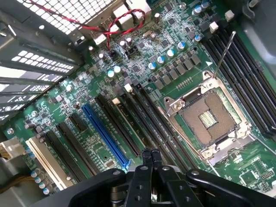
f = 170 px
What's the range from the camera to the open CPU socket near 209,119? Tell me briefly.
Somewhere near 20.8 cm.
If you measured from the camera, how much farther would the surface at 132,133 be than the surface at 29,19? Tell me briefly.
The surface at 132,133 is farther by 9.4 cm.
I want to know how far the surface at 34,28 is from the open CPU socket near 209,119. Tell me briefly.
The distance is about 20.1 cm.
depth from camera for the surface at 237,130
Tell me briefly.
20.4 cm.
